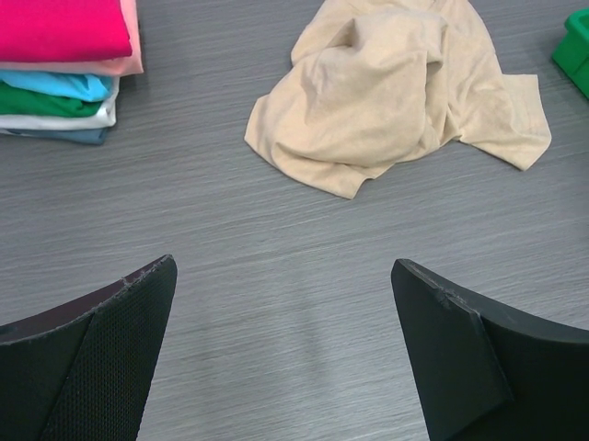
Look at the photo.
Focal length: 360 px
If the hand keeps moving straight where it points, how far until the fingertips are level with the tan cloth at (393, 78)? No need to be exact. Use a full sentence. Ignoring sideways offset, the tan cloth at (393, 78) is ahead of the fingertips along the gripper's axis by 295 millimeters.
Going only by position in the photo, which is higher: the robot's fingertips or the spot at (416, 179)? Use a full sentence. In the photo, the spot at (416, 179) appears higher than the robot's fingertips.
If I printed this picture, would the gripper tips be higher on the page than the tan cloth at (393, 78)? No.
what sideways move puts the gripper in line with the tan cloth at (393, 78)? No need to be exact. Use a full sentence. Relative to the jaws, the side-to-side position of the tan cloth at (393, 78) is 114 millimeters right.
